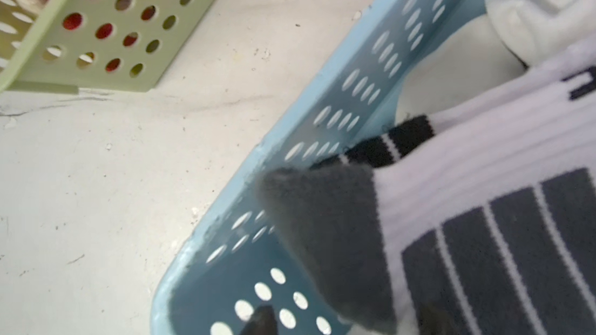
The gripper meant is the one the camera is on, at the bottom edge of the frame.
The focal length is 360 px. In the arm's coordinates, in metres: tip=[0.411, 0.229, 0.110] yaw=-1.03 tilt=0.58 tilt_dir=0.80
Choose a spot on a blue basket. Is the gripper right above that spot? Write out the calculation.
Blue basket: at (337, 93)
Going straight down, the gripper lands at: (345, 324)
Offset right in the image ≈ -0.006 m
Offset up in the image ≈ 0.060 m
Image right, in the arm's axes = (cos(yaw), sin(yaw)) = (cos(-1.03), sin(-1.03)) = (0.515, -0.857)
Image up, in the arm's axes = (-sin(yaw), cos(yaw)) = (0.857, 0.515)
Move = offset right × image right + offset up × image up = -0.006 × (0.515, -0.857) + 0.060 × (0.857, 0.515) = (0.048, 0.036) m
Target = tip + move = (0.411, 0.229) + (0.048, 0.036) = (0.459, 0.265) m
Distance to move = √(0.048² + 0.036²) = 0.060 m
Lined up (within 0.02 m)? 0.060 ≥ 0.02, so no
